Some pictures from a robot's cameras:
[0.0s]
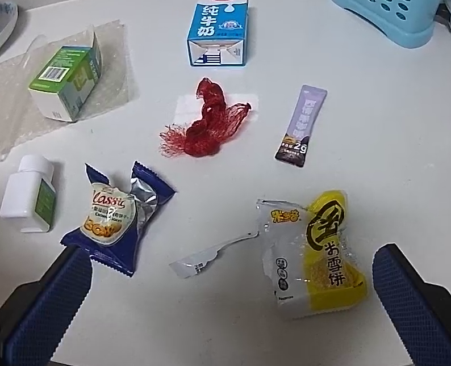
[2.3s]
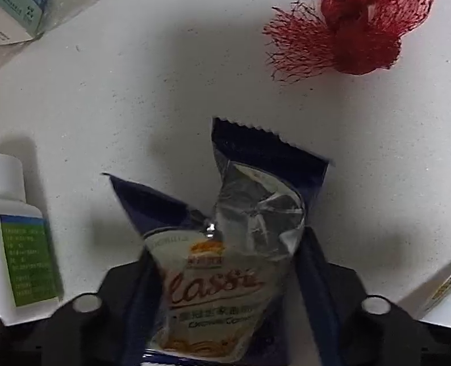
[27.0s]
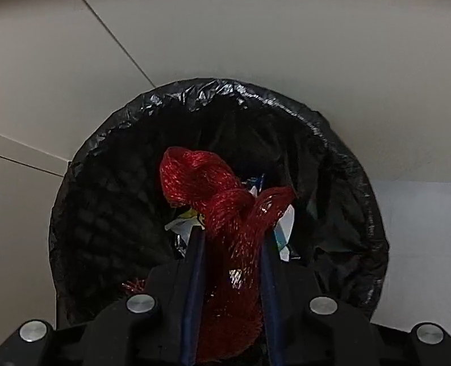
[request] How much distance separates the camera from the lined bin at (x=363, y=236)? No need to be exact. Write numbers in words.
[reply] twenty-five centimetres
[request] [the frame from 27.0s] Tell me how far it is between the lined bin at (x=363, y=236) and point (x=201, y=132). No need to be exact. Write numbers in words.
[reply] seventeen centimetres
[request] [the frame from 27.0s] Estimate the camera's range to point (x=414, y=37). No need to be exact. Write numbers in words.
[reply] nineteen centimetres
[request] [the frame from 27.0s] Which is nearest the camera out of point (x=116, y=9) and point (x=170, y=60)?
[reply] point (x=116, y=9)
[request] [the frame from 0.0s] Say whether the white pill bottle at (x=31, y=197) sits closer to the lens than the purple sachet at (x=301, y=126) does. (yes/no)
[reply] yes
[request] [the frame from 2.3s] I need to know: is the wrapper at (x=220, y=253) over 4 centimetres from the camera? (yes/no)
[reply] yes
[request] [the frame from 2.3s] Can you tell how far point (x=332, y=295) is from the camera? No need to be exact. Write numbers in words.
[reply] eight centimetres
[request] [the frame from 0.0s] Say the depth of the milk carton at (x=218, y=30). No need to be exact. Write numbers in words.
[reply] thirty-seven centimetres
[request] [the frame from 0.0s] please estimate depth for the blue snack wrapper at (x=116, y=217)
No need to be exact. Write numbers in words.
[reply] twenty-seven centimetres
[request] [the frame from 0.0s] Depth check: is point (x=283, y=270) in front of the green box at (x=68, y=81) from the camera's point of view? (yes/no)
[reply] yes
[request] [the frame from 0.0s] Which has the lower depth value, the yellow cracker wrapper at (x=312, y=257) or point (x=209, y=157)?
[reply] the yellow cracker wrapper at (x=312, y=257)
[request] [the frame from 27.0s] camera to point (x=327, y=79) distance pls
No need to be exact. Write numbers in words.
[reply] twenty-seven centimetres
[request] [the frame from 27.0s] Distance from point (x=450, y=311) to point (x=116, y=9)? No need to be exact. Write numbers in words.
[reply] one hundred two centimetres
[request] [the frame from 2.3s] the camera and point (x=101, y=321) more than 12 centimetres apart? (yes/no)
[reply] no
